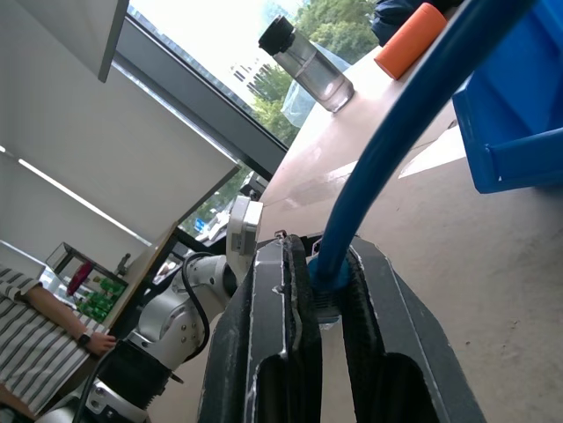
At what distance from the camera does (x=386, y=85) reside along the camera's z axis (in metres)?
0.537

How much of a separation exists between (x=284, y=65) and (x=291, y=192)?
0.250 metres

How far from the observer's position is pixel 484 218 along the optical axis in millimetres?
223

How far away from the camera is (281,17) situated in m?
0.610

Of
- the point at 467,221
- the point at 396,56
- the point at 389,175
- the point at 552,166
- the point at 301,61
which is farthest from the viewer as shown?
the point at 301,61

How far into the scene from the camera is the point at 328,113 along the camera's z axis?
2.276ft

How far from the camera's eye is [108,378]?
308 mm

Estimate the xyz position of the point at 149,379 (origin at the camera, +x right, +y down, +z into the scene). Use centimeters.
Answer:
(-11.7, 15.5, 31.8)

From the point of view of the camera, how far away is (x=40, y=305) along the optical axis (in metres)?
1.354

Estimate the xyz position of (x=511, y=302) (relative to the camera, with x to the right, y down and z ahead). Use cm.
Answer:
(12.2, 4.8, 17.9)

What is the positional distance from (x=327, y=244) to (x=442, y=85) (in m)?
0.036

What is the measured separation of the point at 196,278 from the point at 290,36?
18.45 inches

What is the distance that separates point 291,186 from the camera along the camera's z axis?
23.83 inches

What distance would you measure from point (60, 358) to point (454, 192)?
1.461m

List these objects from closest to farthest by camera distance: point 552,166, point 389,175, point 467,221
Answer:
point 389,175 → point 552,166 → point 467,221

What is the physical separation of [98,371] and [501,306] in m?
0.326

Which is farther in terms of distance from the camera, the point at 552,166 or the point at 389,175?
the point at 552,166

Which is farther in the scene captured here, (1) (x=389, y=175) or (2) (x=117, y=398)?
(2) (x=117, y=398)

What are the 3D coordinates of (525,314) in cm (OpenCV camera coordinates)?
(12.3, 5.1, 17.0)

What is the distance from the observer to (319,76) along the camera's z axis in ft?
2.093

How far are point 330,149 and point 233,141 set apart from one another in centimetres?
69.8

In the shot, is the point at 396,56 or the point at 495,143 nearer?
the point at 495,143

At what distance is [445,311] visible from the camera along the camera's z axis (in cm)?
20.8
